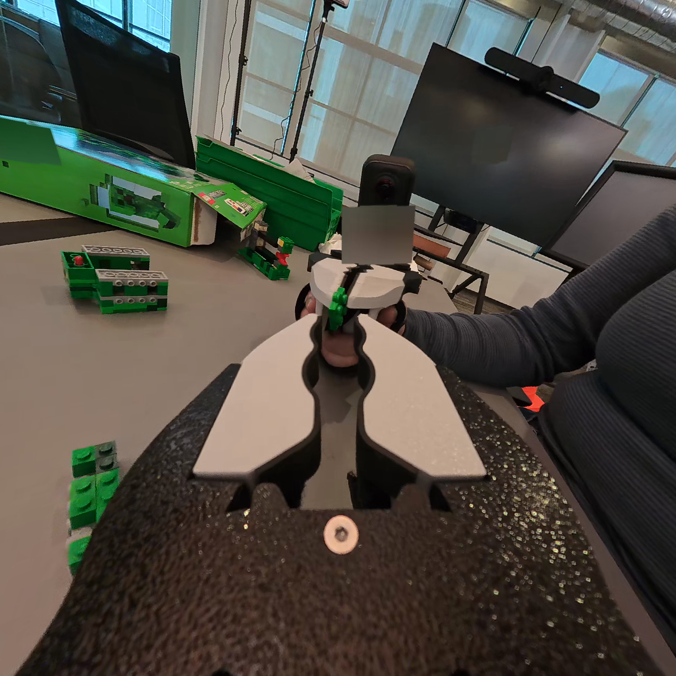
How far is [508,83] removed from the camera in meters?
2.211

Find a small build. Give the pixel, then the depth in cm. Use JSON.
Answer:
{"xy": [270, 260], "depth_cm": 42.6}

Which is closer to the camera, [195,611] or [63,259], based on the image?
[195,611]

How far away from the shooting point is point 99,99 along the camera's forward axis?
0.928 meters

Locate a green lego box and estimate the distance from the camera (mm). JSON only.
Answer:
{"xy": [110, 194], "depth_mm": 359}

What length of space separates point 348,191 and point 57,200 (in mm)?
4019

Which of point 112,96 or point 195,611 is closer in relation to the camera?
point 195,611

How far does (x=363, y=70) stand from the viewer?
11.038ft

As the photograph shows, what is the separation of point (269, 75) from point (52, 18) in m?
2.202

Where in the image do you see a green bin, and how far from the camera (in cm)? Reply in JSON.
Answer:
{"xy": [285, 197], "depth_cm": 56.7}

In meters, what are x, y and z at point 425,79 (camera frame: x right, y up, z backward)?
(0.691, 2.035, -2.232)

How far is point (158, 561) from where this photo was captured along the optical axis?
0.046 metres

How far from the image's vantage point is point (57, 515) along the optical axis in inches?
4.78

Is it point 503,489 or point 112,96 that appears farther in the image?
point 112,96

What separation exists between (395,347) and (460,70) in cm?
309.0

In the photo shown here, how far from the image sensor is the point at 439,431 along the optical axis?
0.239 ft

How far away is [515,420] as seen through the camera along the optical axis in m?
0.318

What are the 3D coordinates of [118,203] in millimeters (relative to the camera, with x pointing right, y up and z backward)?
(-282, 173, -365)

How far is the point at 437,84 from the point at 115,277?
297.1 cm

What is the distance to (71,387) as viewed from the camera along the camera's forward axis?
17.2 cm
